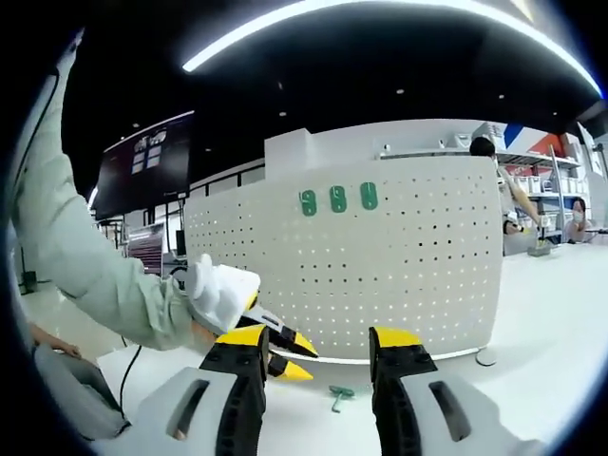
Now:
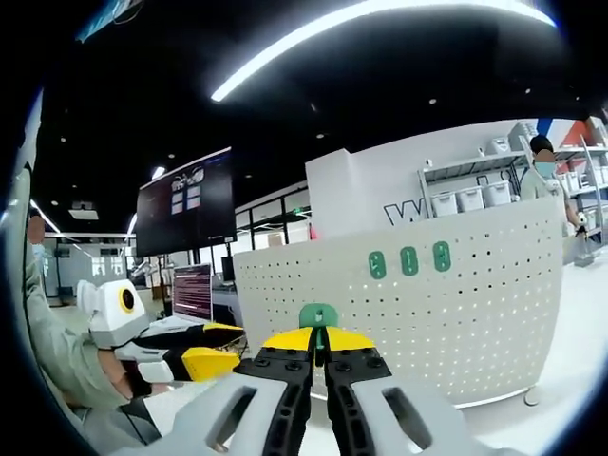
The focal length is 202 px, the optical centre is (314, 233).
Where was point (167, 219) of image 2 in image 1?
[127, 179]
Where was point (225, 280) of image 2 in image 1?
[179, 255]
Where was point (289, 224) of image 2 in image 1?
hidden
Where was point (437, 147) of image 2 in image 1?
[398, 135]
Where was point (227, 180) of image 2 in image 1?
[187, 143]
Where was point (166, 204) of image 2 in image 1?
[128, 164]
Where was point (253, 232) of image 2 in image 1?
hidden
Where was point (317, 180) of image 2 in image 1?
[275, 157]
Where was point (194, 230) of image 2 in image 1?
[151, 188]
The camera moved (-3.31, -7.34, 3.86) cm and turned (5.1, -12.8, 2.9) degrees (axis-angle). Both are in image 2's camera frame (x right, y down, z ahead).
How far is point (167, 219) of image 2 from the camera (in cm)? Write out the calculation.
Match in image 1: (127, 179)
Lens distortion: too large to triangulate
Depth by eye ~ 66.4 cm
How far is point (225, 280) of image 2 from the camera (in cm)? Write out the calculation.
Match in image 1: (179, 255)
Lens distortion: too large to triangulate
Depth by eye ~ 275.1 cm
